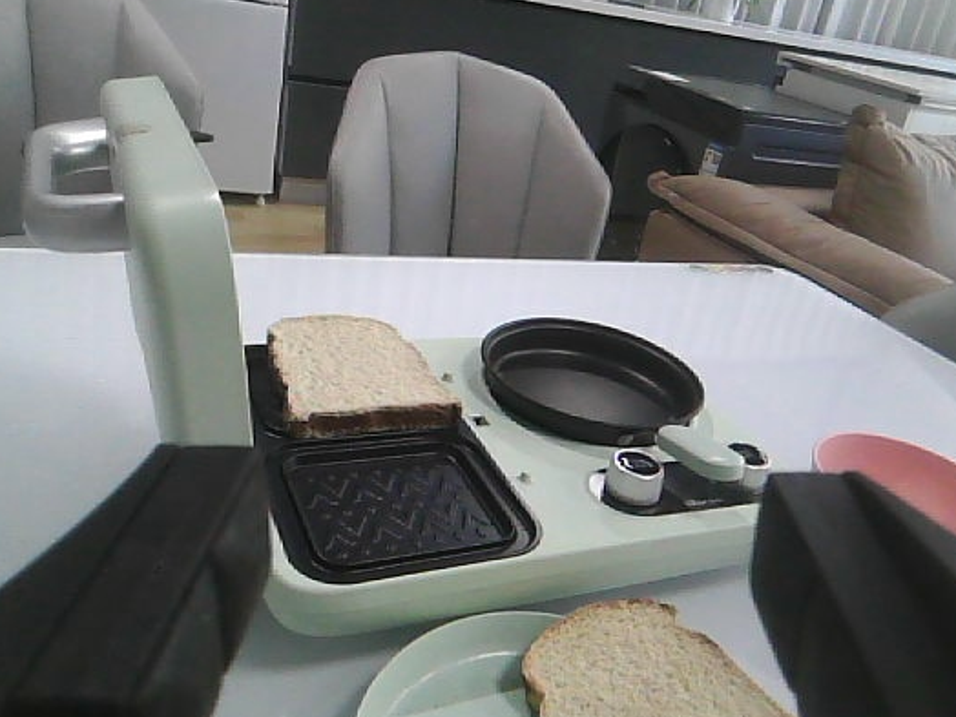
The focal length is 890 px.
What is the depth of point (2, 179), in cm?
157.0
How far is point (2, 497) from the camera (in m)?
0.520
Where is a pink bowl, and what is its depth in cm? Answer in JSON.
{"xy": [931, 482], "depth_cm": 66.4}
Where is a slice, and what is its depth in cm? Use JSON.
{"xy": [639, 701], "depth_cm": 43.0}
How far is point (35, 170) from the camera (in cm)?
38.4
